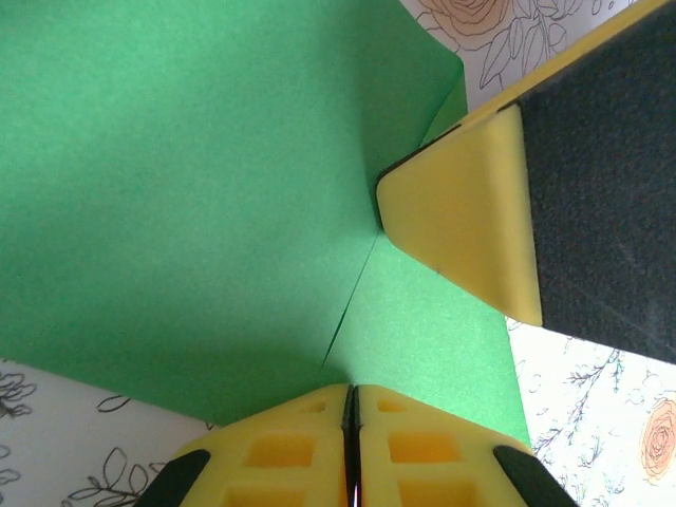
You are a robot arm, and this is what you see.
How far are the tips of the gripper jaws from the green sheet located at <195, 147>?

6.4 centimeters

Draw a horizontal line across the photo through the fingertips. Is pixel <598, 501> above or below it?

below

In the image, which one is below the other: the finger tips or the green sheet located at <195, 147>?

the finger tips

